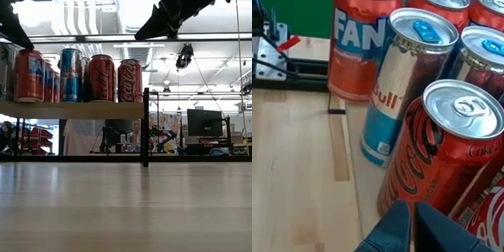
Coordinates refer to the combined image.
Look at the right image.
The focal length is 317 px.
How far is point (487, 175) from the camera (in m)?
0.233
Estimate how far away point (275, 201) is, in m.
0.422
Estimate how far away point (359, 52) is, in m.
0.303
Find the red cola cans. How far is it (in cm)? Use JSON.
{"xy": [461, 137], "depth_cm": 17.8}
